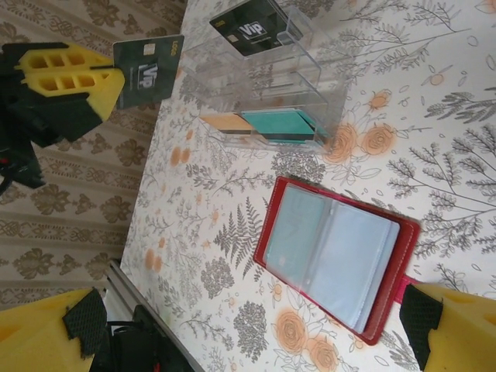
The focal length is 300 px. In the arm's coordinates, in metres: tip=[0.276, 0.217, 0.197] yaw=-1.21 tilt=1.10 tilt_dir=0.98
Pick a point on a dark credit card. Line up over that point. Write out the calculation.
Dark credit card: pixel (147, 70)
Where the gripper would land: (452, 298)
Error right in the picture: about -0.122 m
Error up in the picture: about 0.175 m
Picture right, in the arm's axes = (cos(yaw), sin(yaw)) = (cos(-1.21), sin(-1.21)) = (0.353, -0.936)
Picture up, in the arm's axes = (-sin(yaw), cos(yaw)) = (0.936, 0.353)
Move = error right * picture right + error up * picture up = -0.122 * (0.353, -0.936) + 0.175 * (0.936, 0.353) = (0.121, 0.176) m
New position = tip + move = (0.276, 0.217) + (0.121, 0.176) = (0.397, 0.393) m
Distance to move = sqrt(0.121^2 + 0.176^2) = 0.214 m
Lined up already (within 0.02 m)? 0.214 >= 0.02, so no
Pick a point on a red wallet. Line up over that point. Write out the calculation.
Red wallet: pixel (333, 252)
Where the gripper would land: (452, 298)
Error right in the picture: about -0.083 m
Error up in the picture: about 0.042 m
Picture right, in the arm's axes = (cos(yaw), sin(yaw)) = (cos(-1.21), sin(-1.21)) = (0.353, -0.936)
Picture up, in the arm's axes = (-sin(yaw), cos(yaw)) = (0.936, 0.353)
Move = error right * picture right + error up * picture up = -0.083 * (0.353, -0.936) + 0.042 * (0.936, 0.353) = (0.010, 0.093) m
New position = tip + move = (0.276, 0.217) + (0.010, 0.093) = (0.286, 0.310) m
Distance to move = sqrt(0.010^2 + 0.093^2) = 0.094 m
Lined up already (within 0.02 m)? 0.094 >= 0.02, so no
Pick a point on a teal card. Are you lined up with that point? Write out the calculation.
Teal card: pixel (282, 124)
Where the gripper would land: (452, 298)
Error right in the picture: about -0.106 m
Error up in the picture: about 0.173 m
Picture right, in the arm's axes = (cos(yaw), sin(yaw)) = (cos(-1.21), sin(-1.21)) = (0.353, -0.936)
Picture up, in the arm's axes = (-sin(yaw), cos(yaw)) = (0.936, 0.353)
Move = error right * picture right + error up * picture up = -0.106 * (0.353, -0.936) + 0.173 * (0.936, 0.353) = (0.125, 0.160) m
New position = tip + move = (0.276, 0.217) + (0.125, 0.160) = (0.401, 0.377) m
Distance to move = sqrt(0.125^2 + 0.160^2) = 0.203 m
Lined up (within 0.02 m)? 0.203 >= 0.02, so no
